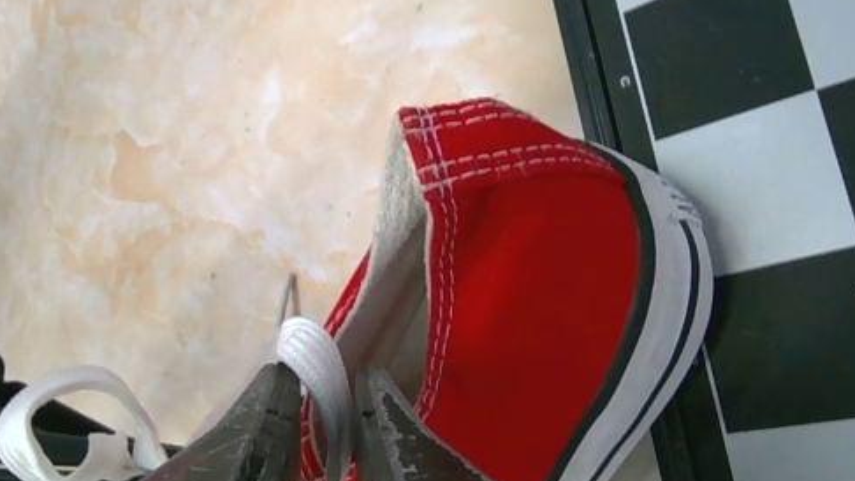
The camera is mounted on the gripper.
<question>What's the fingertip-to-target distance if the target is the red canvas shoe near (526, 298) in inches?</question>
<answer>1.7 inches.</answer>
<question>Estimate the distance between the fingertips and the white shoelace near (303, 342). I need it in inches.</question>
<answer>0.5 inches.</answer>
